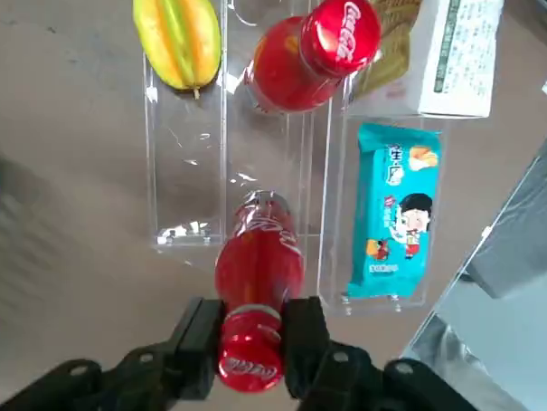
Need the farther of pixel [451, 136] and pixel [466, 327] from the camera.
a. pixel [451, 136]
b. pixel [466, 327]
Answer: b
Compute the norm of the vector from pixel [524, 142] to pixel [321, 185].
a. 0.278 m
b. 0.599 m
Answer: a
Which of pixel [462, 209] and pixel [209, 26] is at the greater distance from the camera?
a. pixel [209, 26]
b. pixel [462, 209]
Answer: b
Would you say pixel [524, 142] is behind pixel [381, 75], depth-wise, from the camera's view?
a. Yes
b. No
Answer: a
